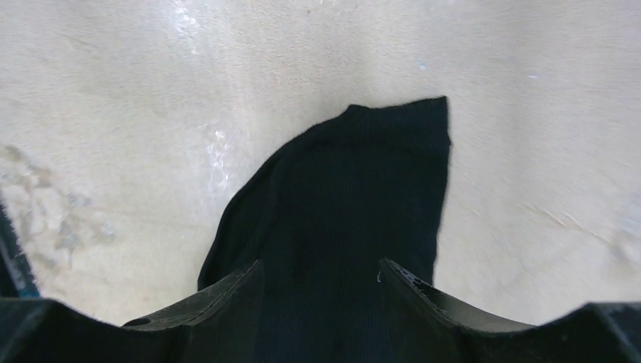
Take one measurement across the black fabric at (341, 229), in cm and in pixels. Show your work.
Physical size ≈ 12.5 cm
Edges: (218, 229), (437, 229)
Size in pixels = 437 - 218 = 219 px
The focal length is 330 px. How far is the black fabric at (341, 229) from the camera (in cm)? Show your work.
Depth = focal length × physical size / size in pixels = 330 × 12.5 / 219 = 18.8 cm
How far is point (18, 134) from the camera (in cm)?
17.6
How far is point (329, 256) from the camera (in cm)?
19.0
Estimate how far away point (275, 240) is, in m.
0.186
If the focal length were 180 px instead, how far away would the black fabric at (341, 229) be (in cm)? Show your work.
Depth = focal length × physical size / size in pixels = 180 × 12.5 / 219 = 10.3 cm
